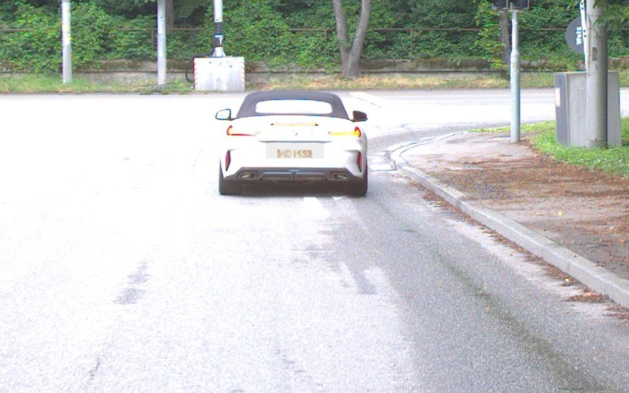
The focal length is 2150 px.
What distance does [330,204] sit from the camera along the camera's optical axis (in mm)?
25551

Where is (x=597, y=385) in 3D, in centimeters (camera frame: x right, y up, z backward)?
(142, -94, -1081)

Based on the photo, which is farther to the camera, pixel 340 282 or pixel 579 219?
pixel 579 219

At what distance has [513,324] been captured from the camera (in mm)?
13647

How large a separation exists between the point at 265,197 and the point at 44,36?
120 ft

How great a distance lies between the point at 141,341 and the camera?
498 inches

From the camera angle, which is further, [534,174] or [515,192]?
[534,174]

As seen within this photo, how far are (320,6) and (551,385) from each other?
55.0 metres

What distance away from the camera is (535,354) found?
1207 centimetres

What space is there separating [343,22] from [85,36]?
25.0ft

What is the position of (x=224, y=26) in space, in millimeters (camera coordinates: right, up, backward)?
(-2649, 4962, -62776)

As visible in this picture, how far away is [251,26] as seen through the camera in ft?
206

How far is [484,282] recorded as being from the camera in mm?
16183

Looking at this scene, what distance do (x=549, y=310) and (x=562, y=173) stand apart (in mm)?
15692

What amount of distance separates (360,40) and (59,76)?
8704 millimetres

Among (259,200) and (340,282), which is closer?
(340,282)

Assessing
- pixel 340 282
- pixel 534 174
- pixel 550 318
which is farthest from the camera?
pixel 534 174

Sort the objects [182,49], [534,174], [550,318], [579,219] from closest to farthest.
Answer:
[550,318] → [579,219] → [534,174] → [182,49]

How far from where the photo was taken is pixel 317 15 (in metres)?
63.9

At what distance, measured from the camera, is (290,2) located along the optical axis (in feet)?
210

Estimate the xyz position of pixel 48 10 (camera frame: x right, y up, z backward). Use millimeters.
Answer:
(-7846, 5458, -63331)

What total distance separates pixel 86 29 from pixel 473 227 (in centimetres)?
4030

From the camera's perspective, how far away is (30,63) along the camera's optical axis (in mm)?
62129
